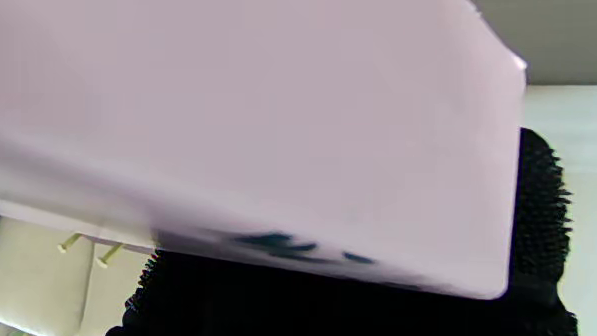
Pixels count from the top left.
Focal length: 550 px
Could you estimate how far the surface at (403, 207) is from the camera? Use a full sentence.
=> From the viewpoint of this photo, the surface at (403, 207) is 8.2 cm away.
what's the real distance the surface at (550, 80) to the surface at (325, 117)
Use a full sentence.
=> The distance from the surface at (550, 80) to the surface at (325, 117) is 41.8 cm.
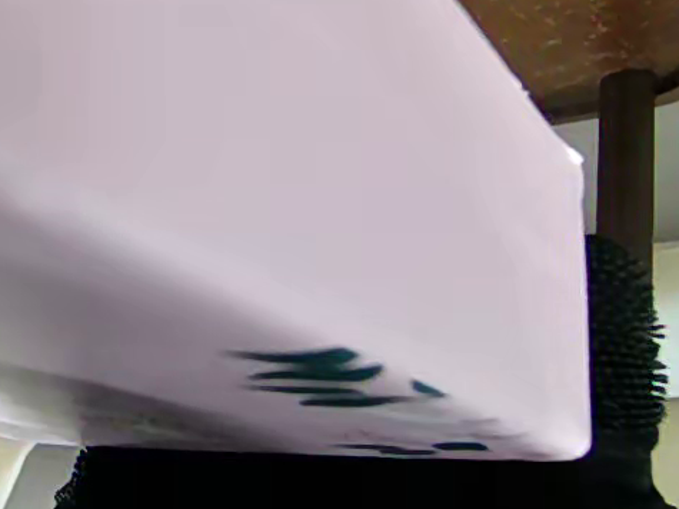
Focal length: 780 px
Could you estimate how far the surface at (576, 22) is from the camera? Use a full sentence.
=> From the viewpoint of this photo, the surface at (576, 22) is 22.0 cm away.
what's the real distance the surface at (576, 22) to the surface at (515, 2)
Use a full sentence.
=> The distance from the surface at (576, 22) to the surface at (515, 2) is 1.9 cm.
